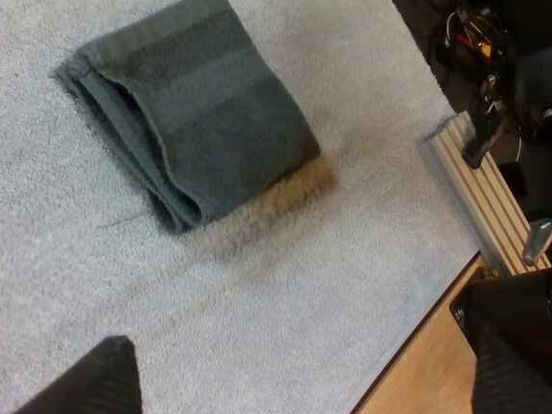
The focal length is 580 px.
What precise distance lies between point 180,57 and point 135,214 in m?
0.12

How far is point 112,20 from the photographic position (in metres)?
0.38

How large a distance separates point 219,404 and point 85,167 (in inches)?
6.43

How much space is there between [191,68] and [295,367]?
0.22m

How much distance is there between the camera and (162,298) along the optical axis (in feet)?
1.15

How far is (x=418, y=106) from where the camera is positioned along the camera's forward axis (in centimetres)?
56.9

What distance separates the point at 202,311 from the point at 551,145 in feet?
3.57

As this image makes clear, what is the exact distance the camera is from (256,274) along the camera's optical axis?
399 millimetres

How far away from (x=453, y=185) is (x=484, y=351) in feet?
1.63

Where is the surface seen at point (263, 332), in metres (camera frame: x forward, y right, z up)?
(0.391, -0.009, -0.084)

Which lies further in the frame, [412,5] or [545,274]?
[412,5]

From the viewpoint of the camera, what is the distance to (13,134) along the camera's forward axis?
0.32m

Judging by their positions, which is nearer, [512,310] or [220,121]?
[220,121]

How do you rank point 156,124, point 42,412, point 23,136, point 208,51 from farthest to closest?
point 208,51
point 156,124
point 23,136
point 42,412

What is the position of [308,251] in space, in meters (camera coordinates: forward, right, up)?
(0.435, 0.024, -0.033)

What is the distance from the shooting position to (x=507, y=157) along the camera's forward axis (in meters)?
1.07

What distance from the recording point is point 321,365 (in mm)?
415

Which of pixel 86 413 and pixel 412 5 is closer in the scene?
pixel 86 413

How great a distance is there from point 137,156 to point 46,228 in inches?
2.83

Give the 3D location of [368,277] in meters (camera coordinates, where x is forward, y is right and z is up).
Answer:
(0.471, 0.075, -0.057)

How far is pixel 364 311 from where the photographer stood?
1.503 ft

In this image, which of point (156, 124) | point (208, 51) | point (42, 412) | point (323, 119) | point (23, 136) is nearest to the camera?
point (42, 412)

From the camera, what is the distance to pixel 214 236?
38.5cm
